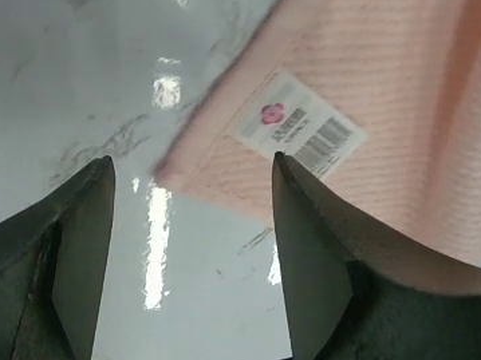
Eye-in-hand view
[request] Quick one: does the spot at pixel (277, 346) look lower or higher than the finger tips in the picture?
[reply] The spot at pixel (277, 346) is lower in the picture.
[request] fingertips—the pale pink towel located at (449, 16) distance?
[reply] The straight-line distance between the gripper tips and the pale pink towel is 4.6 inches.
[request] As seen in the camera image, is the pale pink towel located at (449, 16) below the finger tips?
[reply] No.
